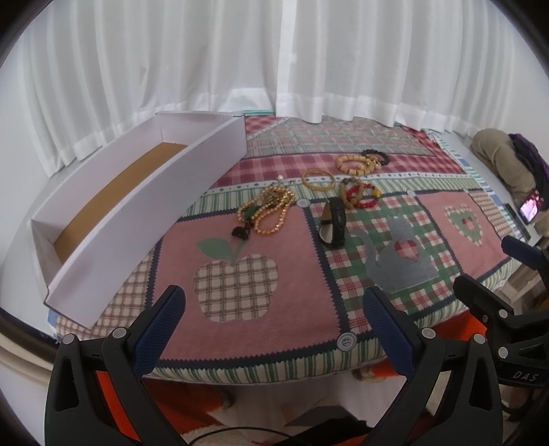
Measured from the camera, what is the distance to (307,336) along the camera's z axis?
0.704 ft

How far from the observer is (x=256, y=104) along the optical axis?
653mm

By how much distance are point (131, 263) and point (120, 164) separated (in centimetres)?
34.9

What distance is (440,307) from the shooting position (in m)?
0.215

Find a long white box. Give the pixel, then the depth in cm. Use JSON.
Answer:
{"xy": [144, 220], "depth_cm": 27.2}

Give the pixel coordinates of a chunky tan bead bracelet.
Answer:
(355,164)

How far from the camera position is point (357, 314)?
8.90 inches

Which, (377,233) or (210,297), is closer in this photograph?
(210,297)

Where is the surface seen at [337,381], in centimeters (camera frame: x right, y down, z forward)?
(24.8, 59.2, 62.3)

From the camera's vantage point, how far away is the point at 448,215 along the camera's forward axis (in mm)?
338

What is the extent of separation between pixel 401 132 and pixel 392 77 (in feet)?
0.691

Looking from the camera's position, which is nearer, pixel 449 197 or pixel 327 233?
pixel 327 233

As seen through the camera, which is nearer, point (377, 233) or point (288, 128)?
point (377, 233)

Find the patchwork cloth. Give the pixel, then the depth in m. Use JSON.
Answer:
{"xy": [295, 302], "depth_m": 0.244}

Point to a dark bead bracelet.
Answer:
(381, 155)

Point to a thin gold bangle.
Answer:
(318, 178)

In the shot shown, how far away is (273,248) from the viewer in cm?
30.2

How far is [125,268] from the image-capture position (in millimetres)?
257

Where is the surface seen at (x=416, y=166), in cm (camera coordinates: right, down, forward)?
(38.8, -16.4, 46.0)

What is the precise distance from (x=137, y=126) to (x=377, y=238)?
0.628 m

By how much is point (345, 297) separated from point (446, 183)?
465mm

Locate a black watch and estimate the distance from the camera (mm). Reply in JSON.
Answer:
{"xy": [334, 222], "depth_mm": 272}

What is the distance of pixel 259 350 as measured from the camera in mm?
206
